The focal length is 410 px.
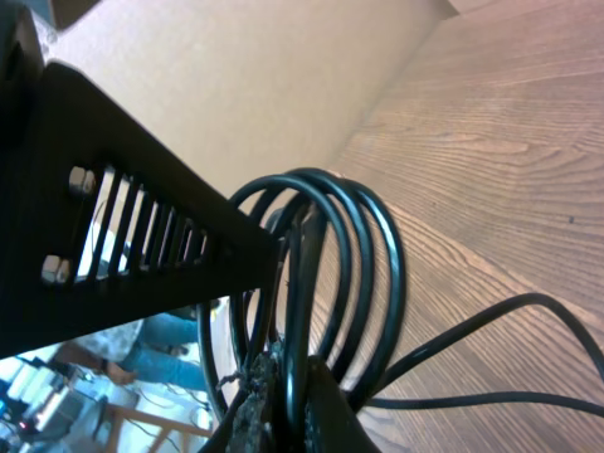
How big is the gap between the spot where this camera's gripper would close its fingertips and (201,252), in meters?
0.046

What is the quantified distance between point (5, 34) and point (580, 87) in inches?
18.82

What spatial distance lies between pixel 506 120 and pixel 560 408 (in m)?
0.325

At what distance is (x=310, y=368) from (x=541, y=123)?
434 millimetres

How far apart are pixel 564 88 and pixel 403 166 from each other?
8.94 inches

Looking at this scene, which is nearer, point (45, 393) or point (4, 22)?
point (4, 22)

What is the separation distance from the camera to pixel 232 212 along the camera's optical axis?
122mm

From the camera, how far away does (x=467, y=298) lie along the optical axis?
1.198 ft

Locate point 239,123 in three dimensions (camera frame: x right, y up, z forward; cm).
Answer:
(-12.4, 20.4, 81.4)

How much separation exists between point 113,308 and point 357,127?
80.7 centimetres

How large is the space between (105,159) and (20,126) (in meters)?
0.018

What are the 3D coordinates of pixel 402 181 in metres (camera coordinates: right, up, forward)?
(0.141, 0.063, 0.578)

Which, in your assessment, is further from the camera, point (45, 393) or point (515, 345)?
point (45, 393)

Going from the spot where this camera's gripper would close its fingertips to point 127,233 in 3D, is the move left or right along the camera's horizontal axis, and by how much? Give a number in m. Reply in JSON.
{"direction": "left", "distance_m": 0.045}

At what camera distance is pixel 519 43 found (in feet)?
1.772

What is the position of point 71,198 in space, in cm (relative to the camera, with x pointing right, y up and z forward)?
(-5.2, 0.6, 9.2)

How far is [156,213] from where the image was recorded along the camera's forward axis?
0.111 meters

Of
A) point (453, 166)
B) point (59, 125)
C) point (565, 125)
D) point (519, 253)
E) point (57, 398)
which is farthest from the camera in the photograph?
point (57, 398)

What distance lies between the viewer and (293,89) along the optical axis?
820mm

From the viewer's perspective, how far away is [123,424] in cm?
216.3

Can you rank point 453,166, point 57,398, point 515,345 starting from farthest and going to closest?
point 57,398 → point 453,166 → point 515,345

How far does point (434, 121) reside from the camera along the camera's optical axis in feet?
1.977

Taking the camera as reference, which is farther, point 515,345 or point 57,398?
point 57,398

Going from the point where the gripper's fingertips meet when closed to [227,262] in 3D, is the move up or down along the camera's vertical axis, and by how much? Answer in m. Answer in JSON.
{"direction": "up", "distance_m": 0.024}

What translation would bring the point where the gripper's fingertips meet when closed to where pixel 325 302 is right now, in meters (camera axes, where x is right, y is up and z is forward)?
(0.032, -0.068, 0.458)

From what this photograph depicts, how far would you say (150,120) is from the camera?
0.773m

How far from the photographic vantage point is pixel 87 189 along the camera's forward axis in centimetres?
9.5
